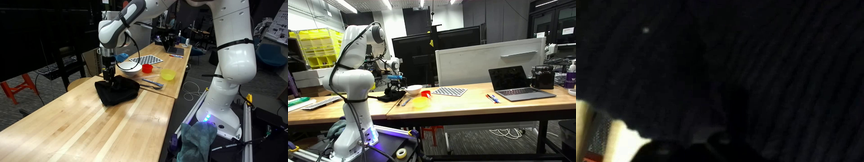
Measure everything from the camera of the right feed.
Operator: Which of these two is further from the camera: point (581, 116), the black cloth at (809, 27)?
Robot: point (581, 116)
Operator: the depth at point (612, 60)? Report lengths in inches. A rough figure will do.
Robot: I'd say 6 inches.
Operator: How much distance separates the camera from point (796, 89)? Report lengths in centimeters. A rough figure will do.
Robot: Its depth is about 15 centimeters.
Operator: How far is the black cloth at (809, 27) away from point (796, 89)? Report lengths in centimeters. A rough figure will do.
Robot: About 3 centimeters.
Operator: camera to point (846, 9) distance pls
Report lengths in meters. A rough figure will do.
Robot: Point (846, 9) sits about 0.15 meters away.
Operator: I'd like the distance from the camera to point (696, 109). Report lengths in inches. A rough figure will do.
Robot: About 6 inches.
